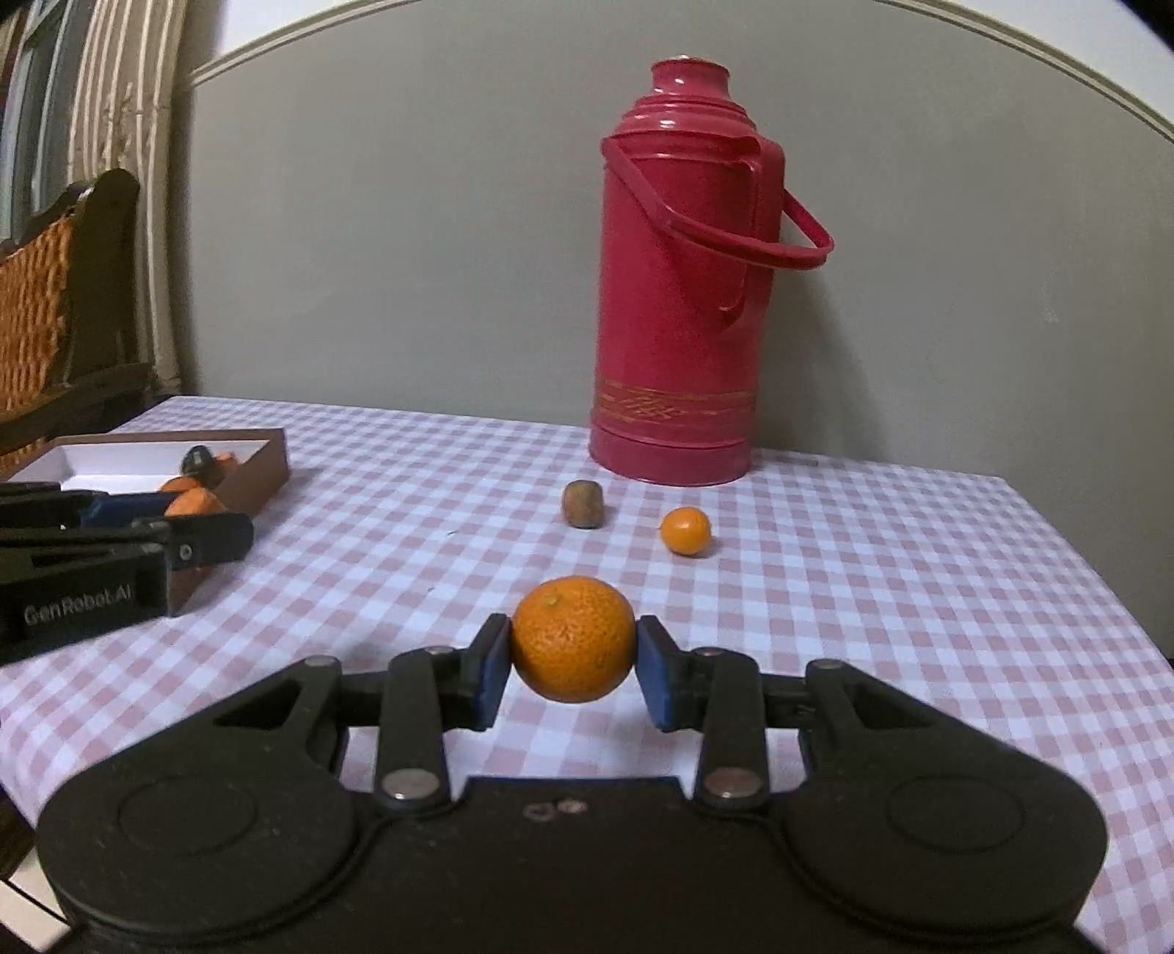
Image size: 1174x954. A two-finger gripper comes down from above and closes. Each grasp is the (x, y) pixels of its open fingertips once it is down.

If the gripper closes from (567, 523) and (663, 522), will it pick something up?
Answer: No

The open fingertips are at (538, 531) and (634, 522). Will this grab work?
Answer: No

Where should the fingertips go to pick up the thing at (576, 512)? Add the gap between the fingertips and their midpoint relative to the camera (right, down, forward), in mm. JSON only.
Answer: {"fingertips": [[535, 516], [629, 511]], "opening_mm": 68, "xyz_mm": [6, 14, 387]}

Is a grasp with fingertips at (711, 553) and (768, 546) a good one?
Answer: No

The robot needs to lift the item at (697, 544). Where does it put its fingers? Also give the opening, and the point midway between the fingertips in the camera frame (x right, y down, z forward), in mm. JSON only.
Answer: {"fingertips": [[653, 546], [713, 539]], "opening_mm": 44, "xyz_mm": [72, 32, 354]}

